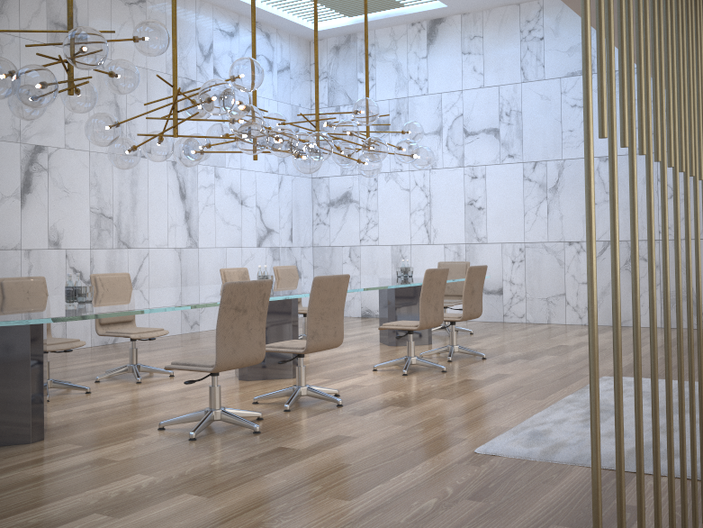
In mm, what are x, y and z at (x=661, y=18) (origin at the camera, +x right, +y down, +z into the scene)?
(1087, -861, 2754)

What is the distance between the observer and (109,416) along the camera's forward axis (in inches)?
232

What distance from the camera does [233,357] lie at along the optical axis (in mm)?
5207

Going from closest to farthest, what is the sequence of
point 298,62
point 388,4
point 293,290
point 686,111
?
1. point 686,111
2. point 293,290
3. point 388,4
4. point 298,62

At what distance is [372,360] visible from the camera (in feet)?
28.0

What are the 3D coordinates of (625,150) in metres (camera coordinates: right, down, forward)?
(4.00, -1.66, 11.54)

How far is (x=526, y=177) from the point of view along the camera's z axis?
40.5ft

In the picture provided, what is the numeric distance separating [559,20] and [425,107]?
8.37 feet

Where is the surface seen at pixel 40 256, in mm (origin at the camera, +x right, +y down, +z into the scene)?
(-3731, -95, 9630)

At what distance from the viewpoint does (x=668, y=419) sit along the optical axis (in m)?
2.78

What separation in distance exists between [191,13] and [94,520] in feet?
31.5

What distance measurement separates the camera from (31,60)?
9.51 metres

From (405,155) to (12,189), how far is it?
4580 mm

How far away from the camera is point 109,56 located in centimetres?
1050

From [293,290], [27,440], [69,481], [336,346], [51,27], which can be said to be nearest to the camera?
[69,481]

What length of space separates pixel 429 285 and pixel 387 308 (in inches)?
90.4

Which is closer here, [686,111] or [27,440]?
[686,111]

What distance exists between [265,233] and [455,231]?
314 cm

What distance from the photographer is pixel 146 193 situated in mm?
11068

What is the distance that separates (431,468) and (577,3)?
263cm

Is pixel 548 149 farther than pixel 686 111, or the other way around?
pixel 548 149

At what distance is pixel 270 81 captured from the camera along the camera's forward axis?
13440 millimetres

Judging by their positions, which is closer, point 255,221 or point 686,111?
point 686,111
